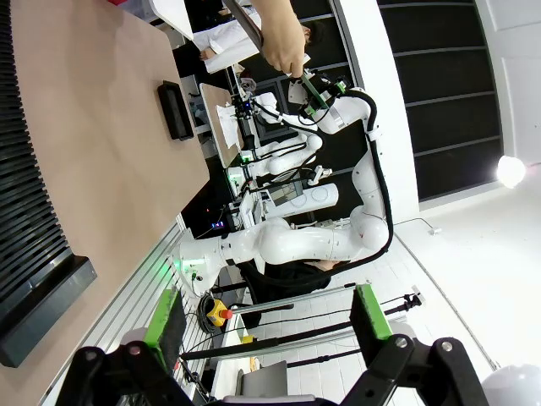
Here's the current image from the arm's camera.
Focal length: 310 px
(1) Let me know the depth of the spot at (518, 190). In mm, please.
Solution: Looks like 4385 mm.
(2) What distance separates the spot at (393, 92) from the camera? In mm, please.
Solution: 4197 mm or so.
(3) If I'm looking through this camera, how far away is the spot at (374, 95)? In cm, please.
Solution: Looks like 422.1 cm.
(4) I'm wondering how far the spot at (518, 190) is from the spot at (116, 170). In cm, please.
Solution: I get 627.4 cm.
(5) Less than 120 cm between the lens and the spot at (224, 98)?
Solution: No
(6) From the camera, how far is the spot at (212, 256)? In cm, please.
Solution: I'd say 103.3 cm.
